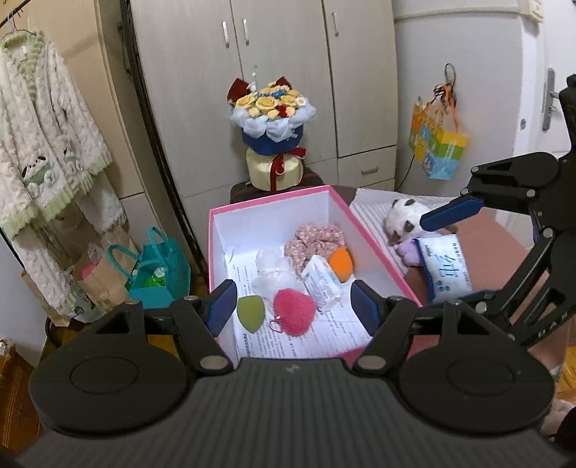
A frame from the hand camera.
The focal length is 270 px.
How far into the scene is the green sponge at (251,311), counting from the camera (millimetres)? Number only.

340

